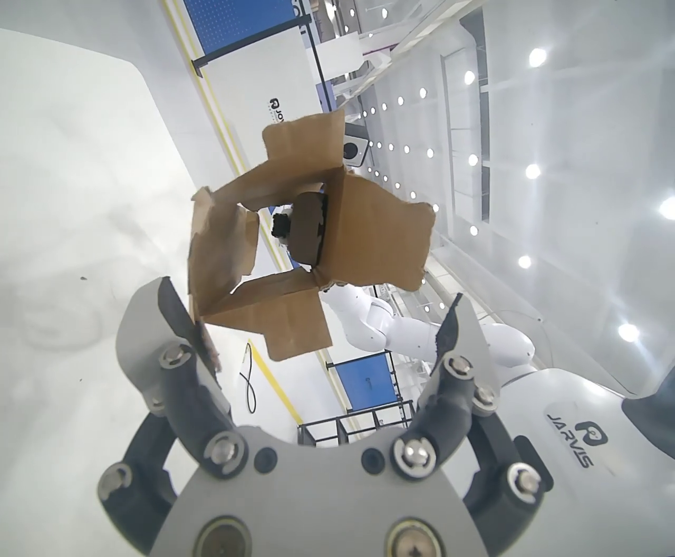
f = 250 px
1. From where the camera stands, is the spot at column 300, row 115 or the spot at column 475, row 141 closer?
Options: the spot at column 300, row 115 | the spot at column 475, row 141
the spot at column 300, row 115
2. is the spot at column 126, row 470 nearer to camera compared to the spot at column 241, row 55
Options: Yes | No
Yes
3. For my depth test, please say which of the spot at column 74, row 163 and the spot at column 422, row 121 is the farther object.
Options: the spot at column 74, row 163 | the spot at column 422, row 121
the spot at column 422, row 121
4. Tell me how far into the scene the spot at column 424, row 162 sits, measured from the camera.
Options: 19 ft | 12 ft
19 ft
